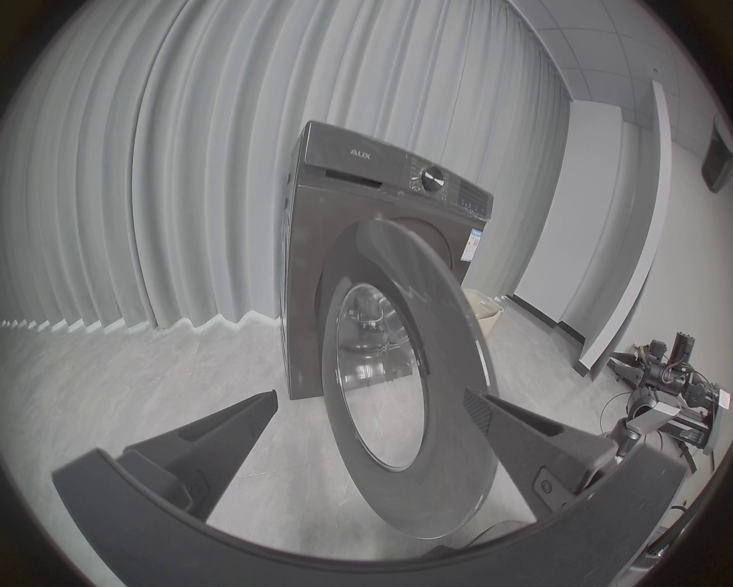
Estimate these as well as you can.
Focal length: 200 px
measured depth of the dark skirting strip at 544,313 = 1.90 metres.
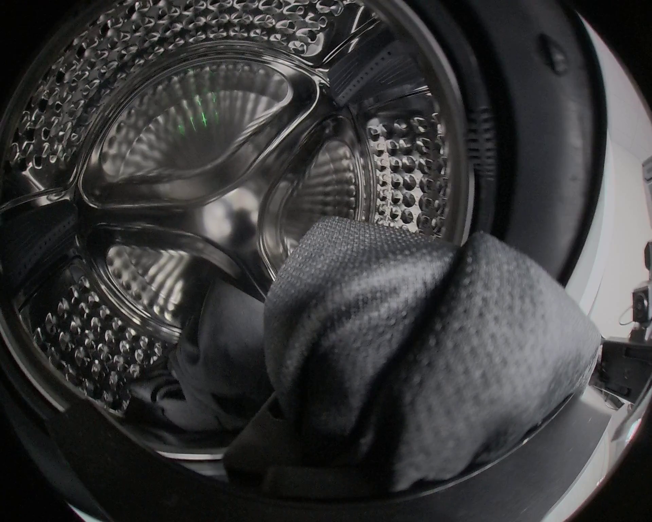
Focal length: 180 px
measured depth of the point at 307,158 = 0.25 metres.
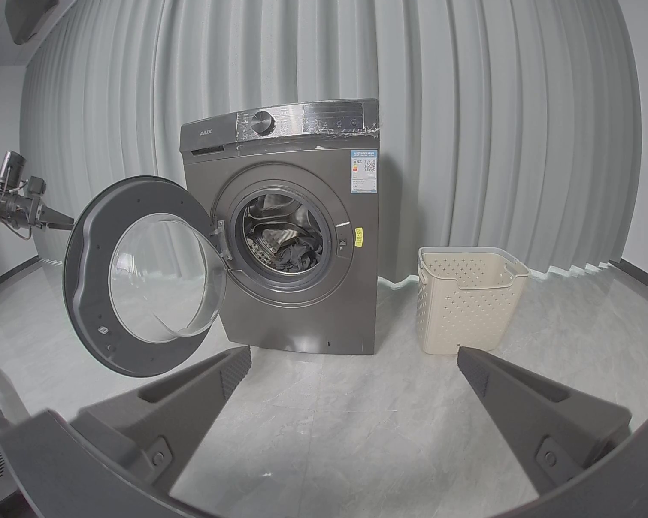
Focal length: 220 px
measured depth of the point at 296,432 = 0.56 metres.
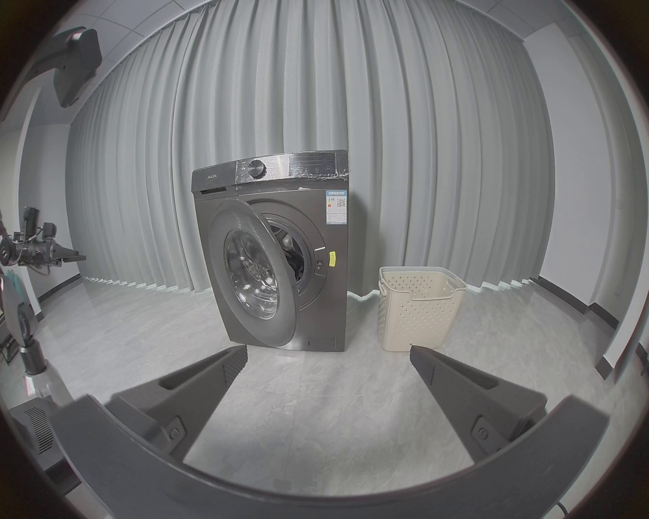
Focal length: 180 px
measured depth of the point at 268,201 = 0.56 metres.
